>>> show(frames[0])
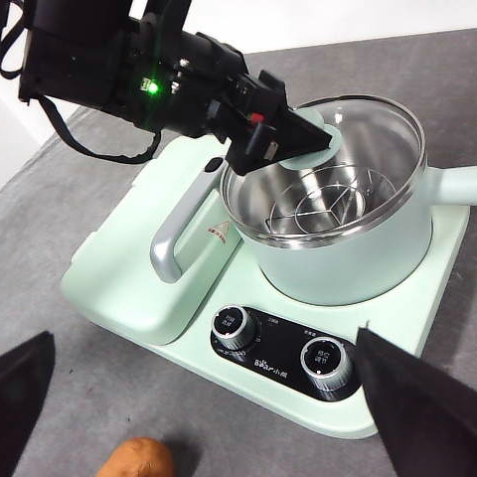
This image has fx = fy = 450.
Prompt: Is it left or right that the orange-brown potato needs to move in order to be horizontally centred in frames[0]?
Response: Right.

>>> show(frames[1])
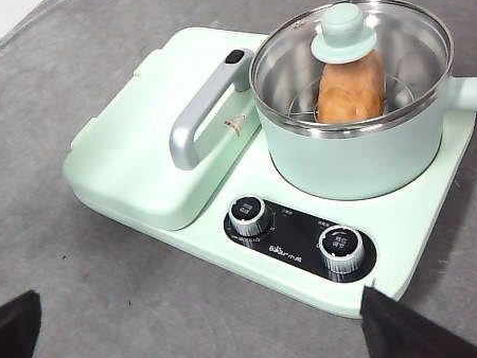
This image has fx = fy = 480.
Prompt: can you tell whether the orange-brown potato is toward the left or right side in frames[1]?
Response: Right.

